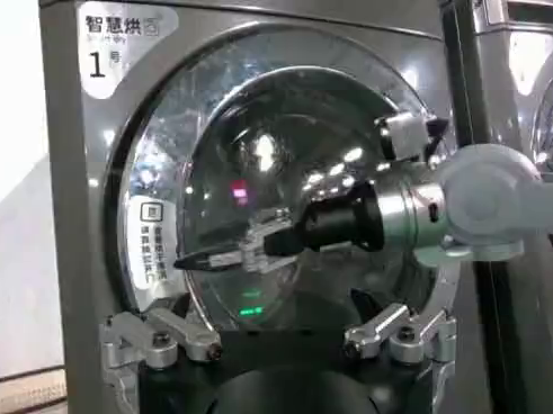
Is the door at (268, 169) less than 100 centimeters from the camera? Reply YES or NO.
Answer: YES.
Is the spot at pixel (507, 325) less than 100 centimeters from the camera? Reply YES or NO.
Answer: YES.
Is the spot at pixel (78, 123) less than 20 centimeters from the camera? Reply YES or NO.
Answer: NO.
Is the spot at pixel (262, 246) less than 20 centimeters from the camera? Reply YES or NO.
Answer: NO.
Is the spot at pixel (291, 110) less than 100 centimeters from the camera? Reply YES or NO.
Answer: YES.
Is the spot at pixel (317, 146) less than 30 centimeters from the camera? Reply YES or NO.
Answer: NO.
